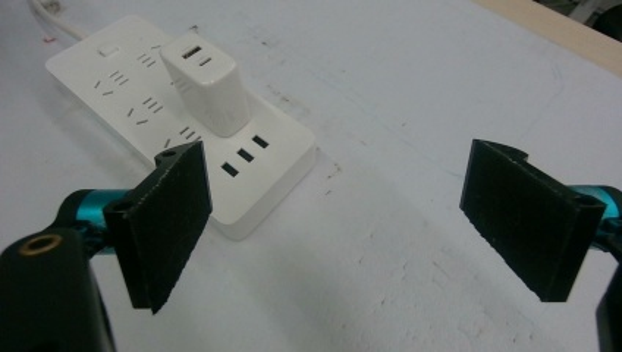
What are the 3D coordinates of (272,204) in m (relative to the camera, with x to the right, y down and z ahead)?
(-0.026, 0.020, 0.215)

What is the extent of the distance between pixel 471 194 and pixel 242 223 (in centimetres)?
13.6

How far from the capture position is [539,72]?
0.295 m

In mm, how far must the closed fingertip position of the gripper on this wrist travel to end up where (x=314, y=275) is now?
107

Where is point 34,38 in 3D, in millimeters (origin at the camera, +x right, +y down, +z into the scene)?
(-268, -133, 307)

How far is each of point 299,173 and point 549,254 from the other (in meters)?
0.166

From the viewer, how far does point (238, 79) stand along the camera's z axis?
0.621 ft

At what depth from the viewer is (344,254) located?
0.689 ft

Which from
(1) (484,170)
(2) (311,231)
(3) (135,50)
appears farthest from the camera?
(3) (135,50)

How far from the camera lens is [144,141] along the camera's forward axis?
21.5 cm

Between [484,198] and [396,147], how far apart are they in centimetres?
16.0

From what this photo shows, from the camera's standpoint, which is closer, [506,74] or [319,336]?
[319,336]

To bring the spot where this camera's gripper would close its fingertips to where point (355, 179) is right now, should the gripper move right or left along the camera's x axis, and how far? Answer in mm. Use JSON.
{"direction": "right", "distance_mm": 25}

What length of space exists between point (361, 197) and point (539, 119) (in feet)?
0.566

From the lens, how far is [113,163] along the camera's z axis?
0.789ft

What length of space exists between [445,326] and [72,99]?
33.5cm

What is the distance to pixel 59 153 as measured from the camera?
0.803 feet

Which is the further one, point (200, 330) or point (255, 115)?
point (255, 115)

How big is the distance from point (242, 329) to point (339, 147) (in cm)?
14.4

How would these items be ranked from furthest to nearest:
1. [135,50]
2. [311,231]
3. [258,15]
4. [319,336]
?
1. [258,15]
2. [135,50]
3. [311,231]
4. [319,336]

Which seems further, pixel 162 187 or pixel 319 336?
pixel 319 336

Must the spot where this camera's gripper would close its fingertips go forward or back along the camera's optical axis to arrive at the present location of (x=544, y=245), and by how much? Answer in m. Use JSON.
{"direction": "back", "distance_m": 0.038}

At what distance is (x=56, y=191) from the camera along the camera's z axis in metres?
0.229

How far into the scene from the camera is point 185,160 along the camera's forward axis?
8.9 centimetres

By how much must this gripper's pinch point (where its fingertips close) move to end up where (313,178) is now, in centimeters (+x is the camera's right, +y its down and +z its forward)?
(-0.7, -0.5, 12.5)

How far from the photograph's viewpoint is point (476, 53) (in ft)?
1.004

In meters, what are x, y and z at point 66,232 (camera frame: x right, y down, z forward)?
(-0.048, 0.011, 0.063)
